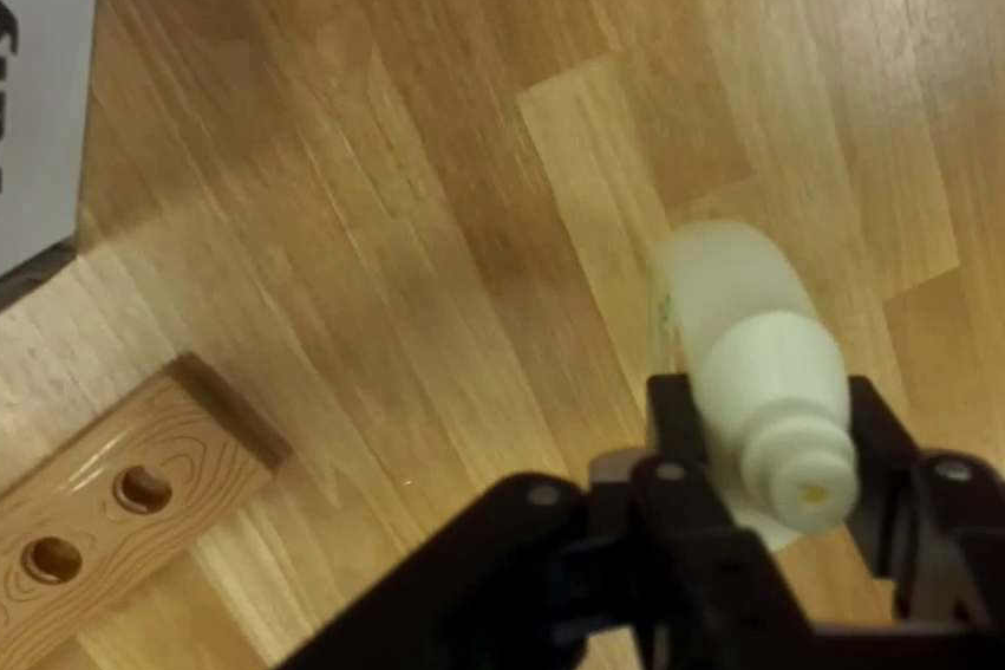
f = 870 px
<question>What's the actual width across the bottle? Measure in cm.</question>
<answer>Approximately 2.8 cm.</answer>
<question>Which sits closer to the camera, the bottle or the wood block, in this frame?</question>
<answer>It's the bottle.</answer>
